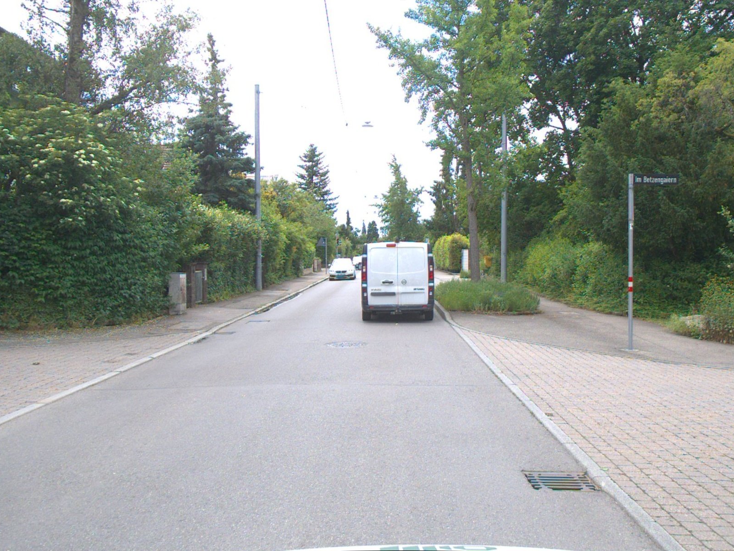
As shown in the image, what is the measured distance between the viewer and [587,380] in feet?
33.4

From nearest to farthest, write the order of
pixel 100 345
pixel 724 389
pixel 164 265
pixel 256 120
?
pixel 724 389, pixel 100 345, pixel 164 265, pixel 256 120

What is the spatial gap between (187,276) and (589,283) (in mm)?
12826

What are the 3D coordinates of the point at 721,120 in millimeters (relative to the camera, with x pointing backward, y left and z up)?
(-19961, -9770, 4064)

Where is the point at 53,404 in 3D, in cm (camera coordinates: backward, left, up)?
(-866, 358, -141)

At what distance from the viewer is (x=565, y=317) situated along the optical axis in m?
19.0

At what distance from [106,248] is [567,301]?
14.8 metres

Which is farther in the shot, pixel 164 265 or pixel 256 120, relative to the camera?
pixel 256 120

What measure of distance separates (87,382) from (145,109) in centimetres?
1127

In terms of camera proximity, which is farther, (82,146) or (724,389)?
(82,146)

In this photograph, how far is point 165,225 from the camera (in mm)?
19930

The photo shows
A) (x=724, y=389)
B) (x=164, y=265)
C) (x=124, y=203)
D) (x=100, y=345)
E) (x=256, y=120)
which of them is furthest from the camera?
(x=256, y=120)

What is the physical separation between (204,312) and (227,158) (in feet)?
48.3

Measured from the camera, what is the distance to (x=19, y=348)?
13639 millimetres

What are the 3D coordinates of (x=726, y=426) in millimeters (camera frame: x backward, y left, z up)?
(-7525, -3725, -1489)

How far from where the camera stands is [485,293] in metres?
19.8

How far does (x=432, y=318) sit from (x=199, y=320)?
6.18 m

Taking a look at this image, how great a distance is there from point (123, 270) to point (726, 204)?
1601cm

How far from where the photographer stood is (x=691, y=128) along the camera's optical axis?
61.9 ft

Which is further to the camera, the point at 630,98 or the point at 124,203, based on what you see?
the point at 630,98

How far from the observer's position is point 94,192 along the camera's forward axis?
52.5 ft

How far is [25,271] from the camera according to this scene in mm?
15451

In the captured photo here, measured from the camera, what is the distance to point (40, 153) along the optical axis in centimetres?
1536
